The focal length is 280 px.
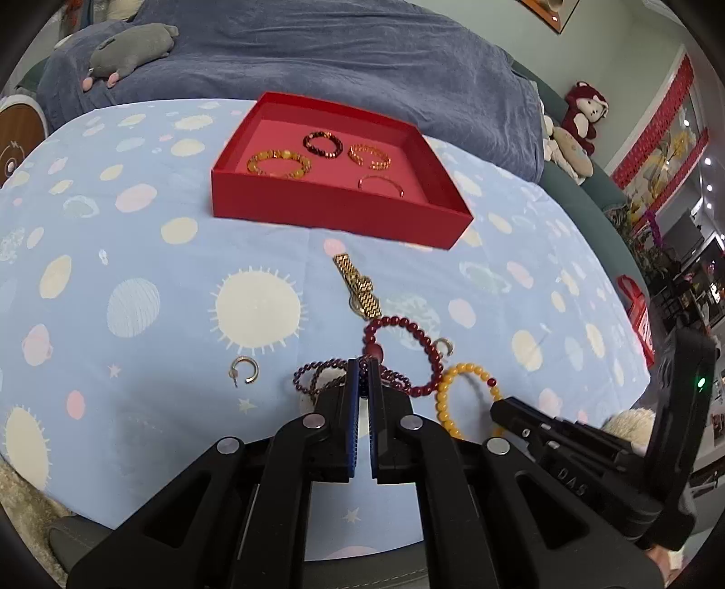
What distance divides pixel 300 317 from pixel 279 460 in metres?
0.14

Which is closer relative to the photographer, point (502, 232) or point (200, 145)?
point (200, 145)

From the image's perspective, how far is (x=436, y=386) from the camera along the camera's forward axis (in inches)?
7.47

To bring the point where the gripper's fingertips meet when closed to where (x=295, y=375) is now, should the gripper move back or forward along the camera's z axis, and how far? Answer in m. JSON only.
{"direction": "forward", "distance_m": 0.035}

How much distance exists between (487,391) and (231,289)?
21.5 centimetres

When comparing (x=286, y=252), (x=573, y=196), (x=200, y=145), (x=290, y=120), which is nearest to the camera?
(x=286, y=252)

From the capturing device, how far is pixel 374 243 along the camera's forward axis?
25.6 centimetres

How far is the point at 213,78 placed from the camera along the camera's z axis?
1.915 ft

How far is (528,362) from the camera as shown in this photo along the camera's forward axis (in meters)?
0.24

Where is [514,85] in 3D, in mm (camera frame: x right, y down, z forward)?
(817, -1131, 1023)

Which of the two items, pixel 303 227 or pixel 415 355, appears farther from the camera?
pixel 303 227

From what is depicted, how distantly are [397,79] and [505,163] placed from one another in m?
0.60

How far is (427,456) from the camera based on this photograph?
61 millimetres

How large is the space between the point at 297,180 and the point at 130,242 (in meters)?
0.15

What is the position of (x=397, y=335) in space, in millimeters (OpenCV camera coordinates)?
(26, 31, 207)

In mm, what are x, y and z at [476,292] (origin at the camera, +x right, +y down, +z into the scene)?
(114, -3, 267)

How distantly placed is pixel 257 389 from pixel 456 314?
176mm

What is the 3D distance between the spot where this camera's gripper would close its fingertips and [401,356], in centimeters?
7.4

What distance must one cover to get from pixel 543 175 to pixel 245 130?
140.9 cm

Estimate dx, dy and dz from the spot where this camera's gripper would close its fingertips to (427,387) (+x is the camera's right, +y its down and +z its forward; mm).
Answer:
(46, 31, 57)

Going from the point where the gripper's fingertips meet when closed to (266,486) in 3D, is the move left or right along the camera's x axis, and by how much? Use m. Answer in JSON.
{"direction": "left", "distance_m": 0.022}

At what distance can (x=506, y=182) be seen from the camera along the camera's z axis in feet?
1.72

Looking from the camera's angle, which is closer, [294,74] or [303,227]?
[303,227]

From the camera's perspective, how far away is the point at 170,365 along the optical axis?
139 mm

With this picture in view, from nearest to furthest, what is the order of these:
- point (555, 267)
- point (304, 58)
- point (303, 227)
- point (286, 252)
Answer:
point (286, 252) < point (303, 227) < point (555, 267) < point (304, 58)

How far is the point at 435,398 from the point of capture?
0.615 feet

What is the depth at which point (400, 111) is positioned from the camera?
810 millimetres
